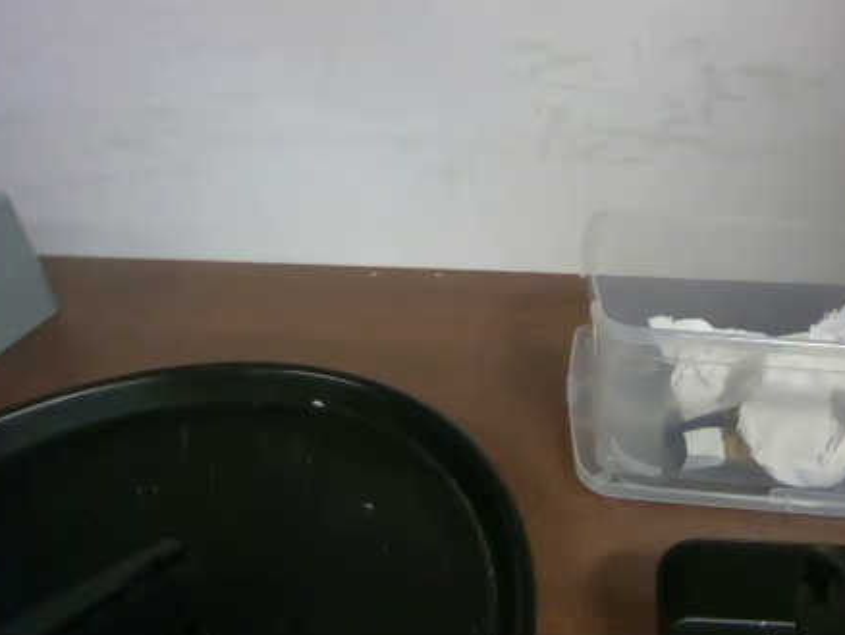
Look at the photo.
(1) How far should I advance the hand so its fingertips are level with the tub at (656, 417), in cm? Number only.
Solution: 20.8
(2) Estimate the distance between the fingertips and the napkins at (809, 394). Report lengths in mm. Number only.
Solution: 261
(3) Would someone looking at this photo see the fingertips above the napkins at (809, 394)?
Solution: no
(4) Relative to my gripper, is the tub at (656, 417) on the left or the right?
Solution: right
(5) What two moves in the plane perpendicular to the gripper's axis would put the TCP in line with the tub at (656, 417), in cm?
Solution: 8.3 to the right and 9.7 down
